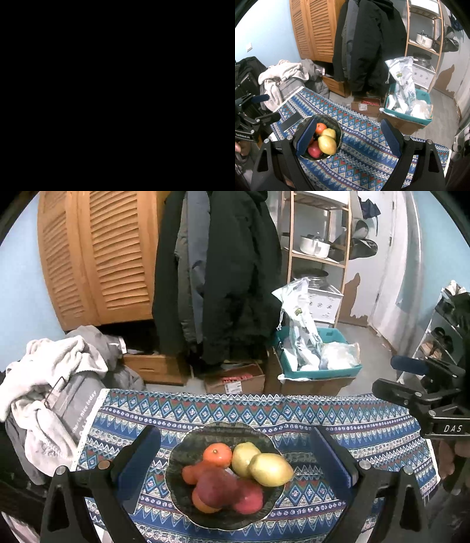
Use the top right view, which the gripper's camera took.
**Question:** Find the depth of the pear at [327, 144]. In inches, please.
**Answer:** Somewhere near 10.6 inches.

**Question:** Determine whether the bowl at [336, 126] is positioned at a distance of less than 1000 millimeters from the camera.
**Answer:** yes

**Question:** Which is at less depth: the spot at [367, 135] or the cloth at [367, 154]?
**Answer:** That's the cloth at [367, 154].

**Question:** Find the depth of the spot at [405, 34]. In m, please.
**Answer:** It's about 0.494 meters away.

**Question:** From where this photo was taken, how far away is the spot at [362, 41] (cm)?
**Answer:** Maybe 44.5 centimeters.

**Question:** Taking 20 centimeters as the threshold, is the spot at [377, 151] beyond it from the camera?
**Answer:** yes

